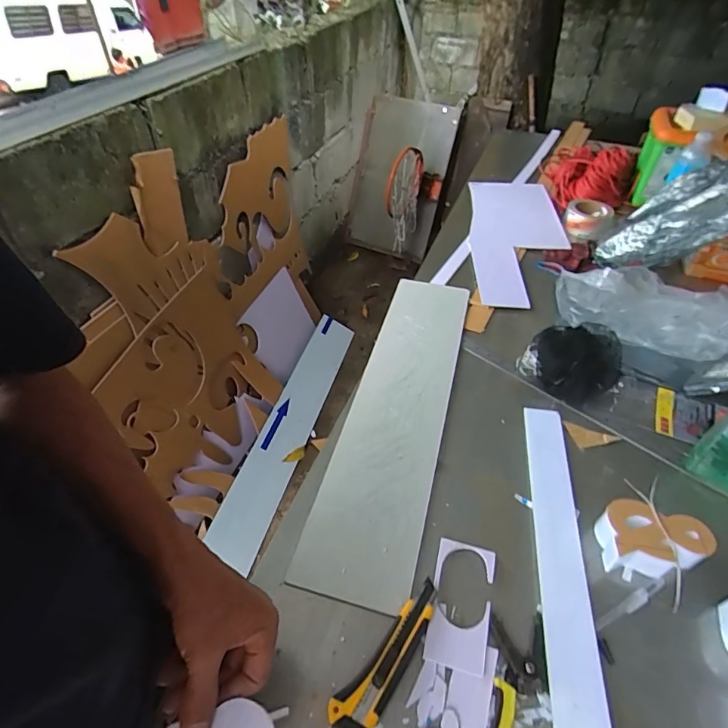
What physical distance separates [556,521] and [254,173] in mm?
1325

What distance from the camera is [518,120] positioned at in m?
2.26

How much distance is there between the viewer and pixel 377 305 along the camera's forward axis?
6.787 feet

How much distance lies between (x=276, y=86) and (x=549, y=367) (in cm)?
126.7

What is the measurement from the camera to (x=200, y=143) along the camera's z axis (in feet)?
3.92

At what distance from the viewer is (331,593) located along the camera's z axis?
49.7cm

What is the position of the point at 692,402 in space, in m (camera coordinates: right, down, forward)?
(0.513, 0.060, 0.707)

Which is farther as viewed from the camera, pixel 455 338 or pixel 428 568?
pixel 455 338

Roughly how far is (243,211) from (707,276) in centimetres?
125.5

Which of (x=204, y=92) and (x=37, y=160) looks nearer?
(x=37, y=160)

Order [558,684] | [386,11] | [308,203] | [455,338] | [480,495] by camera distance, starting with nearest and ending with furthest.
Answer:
[558,684] < [480,495] < [455,338] < [308,203] < [386,11]

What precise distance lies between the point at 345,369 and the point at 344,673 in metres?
1.38

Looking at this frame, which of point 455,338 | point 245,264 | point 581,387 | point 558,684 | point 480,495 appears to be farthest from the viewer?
point 245,264

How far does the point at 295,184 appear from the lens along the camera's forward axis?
1.75 meters

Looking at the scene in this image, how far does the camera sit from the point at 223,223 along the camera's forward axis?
134.8 centimetres

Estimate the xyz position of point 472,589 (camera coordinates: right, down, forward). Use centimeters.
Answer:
(11.9, 24.8, 49.7)

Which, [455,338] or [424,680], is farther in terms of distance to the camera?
[455,338]

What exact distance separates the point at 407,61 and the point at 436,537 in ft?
8.75

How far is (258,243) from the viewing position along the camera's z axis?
158.8 centimetres

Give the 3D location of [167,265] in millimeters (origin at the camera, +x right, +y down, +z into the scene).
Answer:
(-505, -253, 1161)

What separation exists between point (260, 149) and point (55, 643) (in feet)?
4.82

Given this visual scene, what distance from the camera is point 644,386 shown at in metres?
0.73

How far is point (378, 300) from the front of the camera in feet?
6.87
